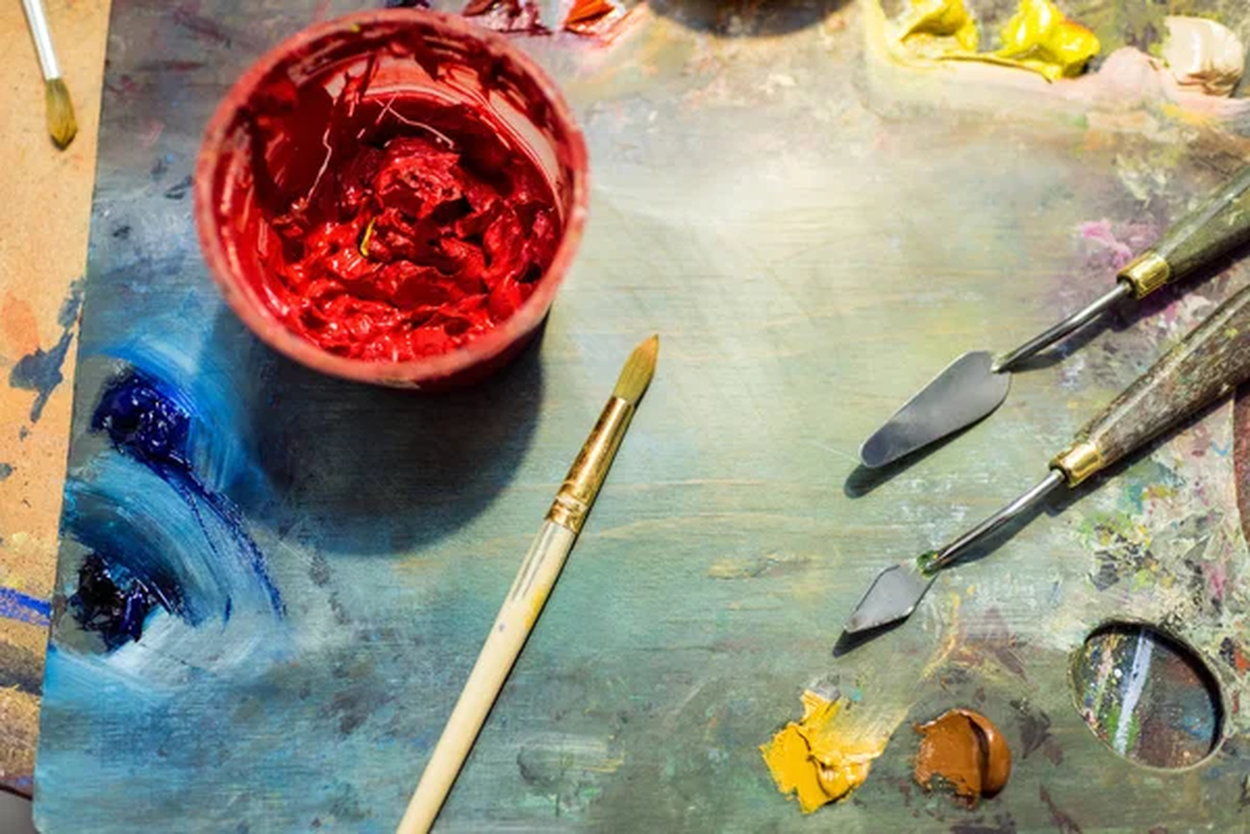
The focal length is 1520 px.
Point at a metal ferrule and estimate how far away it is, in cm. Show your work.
Position in the image: (590, 465)
Endpoints: (561, 526), (623, 401)
Span in pixels = sqrt((623 - 561)^2 + (526 - 401)^2) = 140 px
Physical span ≈ 3.4 cm
Depth = focal length * physical span / span in pixels = 1520 * 3.4 / 140 = 36.9 cm
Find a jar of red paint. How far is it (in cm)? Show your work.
Position in the image: (392, 197)
Endpoints: (196, 192), (584, 205)
Span in pixels = sqrt((584 - 196)^2 + (205 - 192)^2) = 388 px
Physical span ≈ 9.2 cm
Depth = focal length * physical span / span in pixels = 1520 * 9.2 / 388 = 36.0 cm
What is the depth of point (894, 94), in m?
0.385
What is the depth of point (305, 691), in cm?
36.4
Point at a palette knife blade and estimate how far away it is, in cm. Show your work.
Position in the image: (940, 409)
Endpoints: (863, 461), (1009, 374)
Span in pixels = sqrt((1009 - 863)^2 + (461 - 374)^2) = 170 px
Physical span ≈ 4.2 cm
Depth = focal length * physical span / span in pixels = 1520 * 4.2 / 170 = 37.6 cm
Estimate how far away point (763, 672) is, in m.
0.366
